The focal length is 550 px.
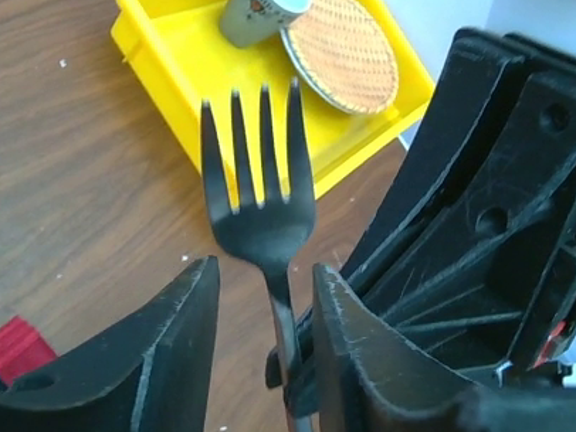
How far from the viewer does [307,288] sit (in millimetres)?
552

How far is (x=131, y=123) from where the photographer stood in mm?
485

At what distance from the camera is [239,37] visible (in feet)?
1.90

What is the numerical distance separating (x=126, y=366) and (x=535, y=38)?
0.15 m

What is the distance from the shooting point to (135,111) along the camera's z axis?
491 mm

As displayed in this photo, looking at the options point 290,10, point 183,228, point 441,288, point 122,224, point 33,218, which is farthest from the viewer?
point 290,10

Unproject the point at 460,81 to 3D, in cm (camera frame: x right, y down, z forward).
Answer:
(5.3, -4.1, 16.6)

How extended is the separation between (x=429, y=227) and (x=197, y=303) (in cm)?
8.3

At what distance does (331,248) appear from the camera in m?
0.59

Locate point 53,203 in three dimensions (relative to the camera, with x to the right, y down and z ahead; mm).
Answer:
(-179, -10, 421)

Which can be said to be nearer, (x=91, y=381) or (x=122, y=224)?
(x=91, y=381)

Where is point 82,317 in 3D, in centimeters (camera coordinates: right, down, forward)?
(-14.9, 7.4, 40.8)

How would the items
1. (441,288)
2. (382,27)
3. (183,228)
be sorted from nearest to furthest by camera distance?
(441,288) < (183,228) < (382,27)

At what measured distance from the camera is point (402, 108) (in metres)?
0.72

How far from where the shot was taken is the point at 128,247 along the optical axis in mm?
447

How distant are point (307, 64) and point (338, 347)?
0.54m

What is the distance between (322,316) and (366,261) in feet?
0.23

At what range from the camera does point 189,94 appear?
0.46 m

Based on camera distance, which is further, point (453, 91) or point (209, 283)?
point (453, 91)

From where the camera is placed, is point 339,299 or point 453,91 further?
point 453,91

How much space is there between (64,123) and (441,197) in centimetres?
36.4

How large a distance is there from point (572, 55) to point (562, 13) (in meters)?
0.01

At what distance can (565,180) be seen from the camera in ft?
0.51
